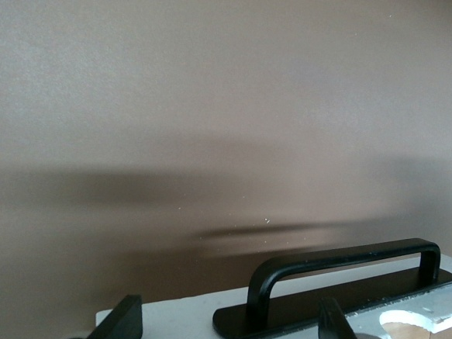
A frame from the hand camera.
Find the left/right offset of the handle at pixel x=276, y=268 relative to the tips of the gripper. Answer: Should be 2.4cm to the right.
